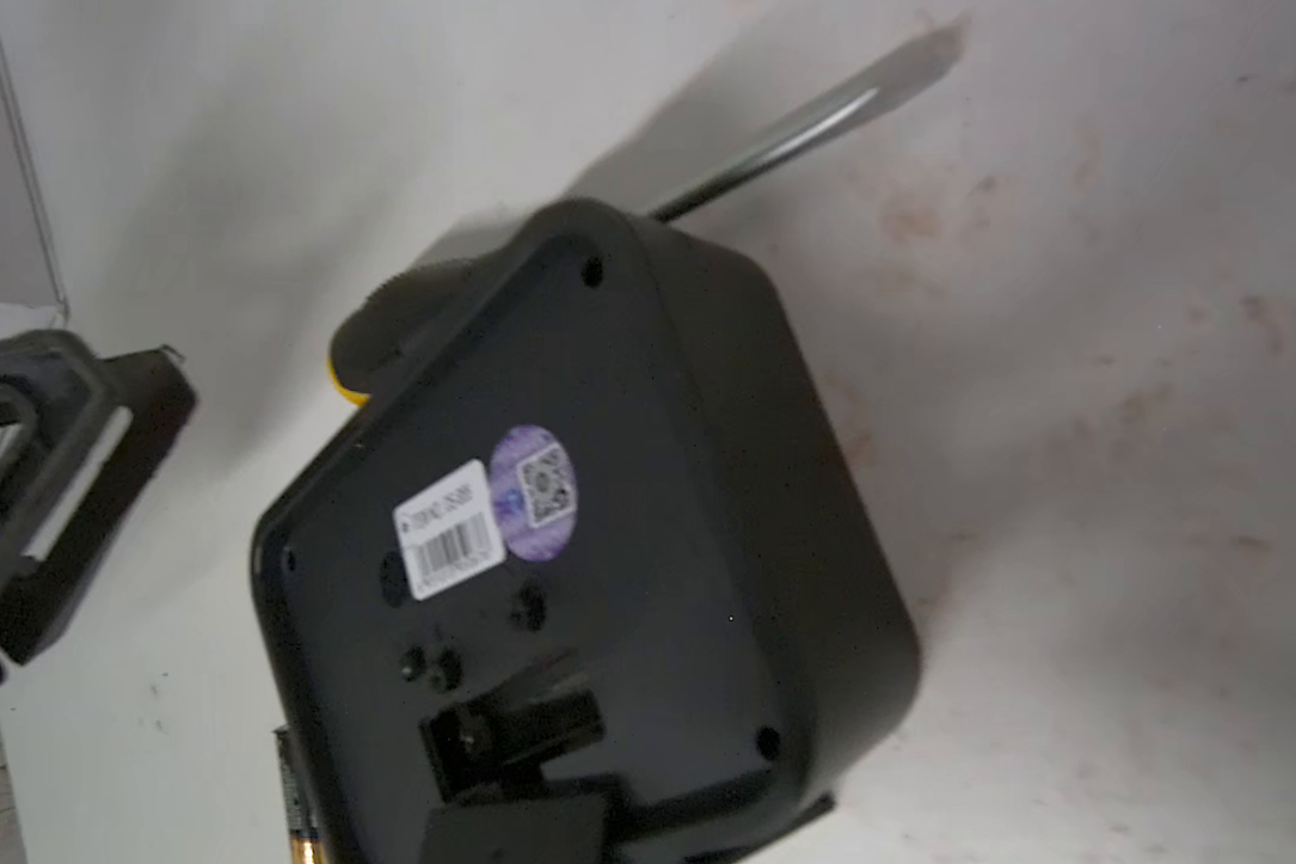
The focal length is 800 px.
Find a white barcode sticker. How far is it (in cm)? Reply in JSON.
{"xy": [452, 531], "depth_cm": 16.1}
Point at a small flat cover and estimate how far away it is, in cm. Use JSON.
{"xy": [513, 845], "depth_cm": 15.2}
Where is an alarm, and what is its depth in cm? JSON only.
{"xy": [579, 564], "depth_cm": 14.0}
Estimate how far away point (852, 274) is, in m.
0.143
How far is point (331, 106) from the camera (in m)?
0.234
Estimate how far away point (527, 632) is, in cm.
14.8
